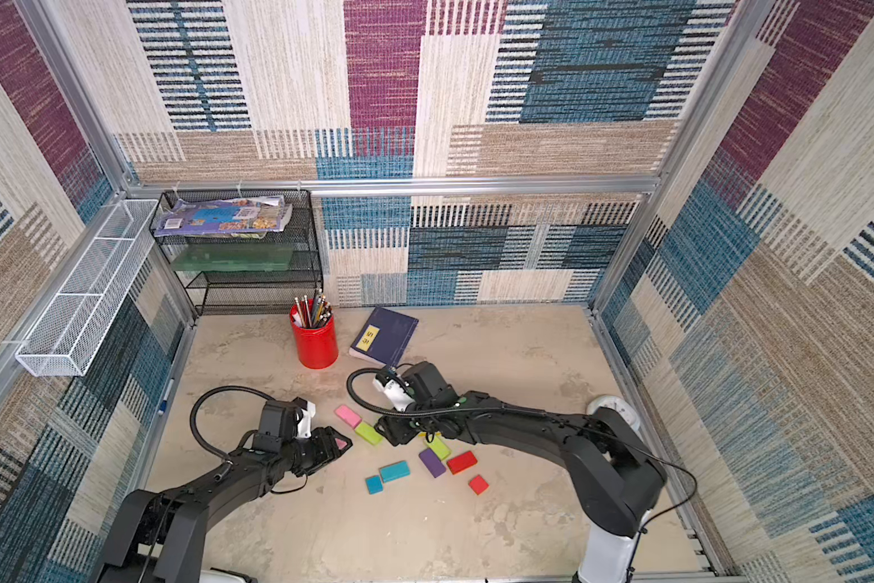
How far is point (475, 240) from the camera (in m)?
1.112
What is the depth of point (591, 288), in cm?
124.2
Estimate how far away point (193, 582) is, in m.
0.461
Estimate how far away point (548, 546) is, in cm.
83.0
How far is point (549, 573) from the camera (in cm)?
80.7
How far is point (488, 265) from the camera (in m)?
1.174
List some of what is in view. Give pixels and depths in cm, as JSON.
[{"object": "black mesh shelf rack", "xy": [227, 260], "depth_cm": 95.3}, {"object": "purple block", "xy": [427, 456], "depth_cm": 93.9}, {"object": "small red cube block", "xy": [477, 483], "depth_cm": 90.8}, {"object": "colourful magazine on rack", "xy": [236, 216], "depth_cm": 84.5}, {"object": "red long block", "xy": [466, 459], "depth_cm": 93.6}, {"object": "red ribbed pencil cup", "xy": [317, 347], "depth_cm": 108.1}]
